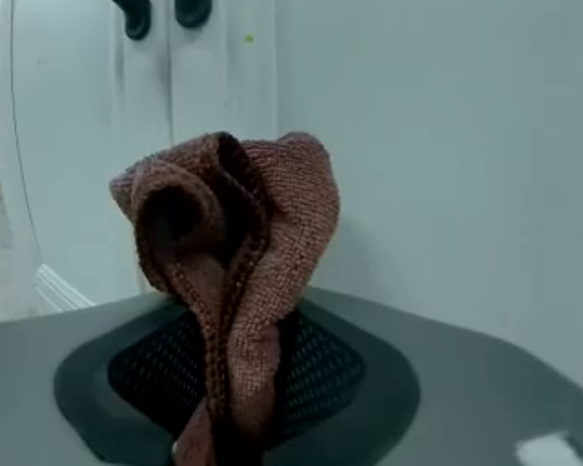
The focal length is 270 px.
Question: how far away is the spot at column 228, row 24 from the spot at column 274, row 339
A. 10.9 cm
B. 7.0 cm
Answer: A

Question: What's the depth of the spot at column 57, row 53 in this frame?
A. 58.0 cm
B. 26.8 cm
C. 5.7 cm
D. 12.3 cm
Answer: D

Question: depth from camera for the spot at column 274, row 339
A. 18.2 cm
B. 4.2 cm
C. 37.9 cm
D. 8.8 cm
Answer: D

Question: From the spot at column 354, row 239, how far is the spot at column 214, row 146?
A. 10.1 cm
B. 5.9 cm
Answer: B

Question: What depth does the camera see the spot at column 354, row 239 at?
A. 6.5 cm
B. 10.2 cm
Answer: B

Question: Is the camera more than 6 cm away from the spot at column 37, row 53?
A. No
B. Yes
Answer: B

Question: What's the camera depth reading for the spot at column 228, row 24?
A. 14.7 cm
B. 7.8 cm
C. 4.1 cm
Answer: B

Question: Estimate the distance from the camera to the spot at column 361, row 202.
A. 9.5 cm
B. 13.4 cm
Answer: A

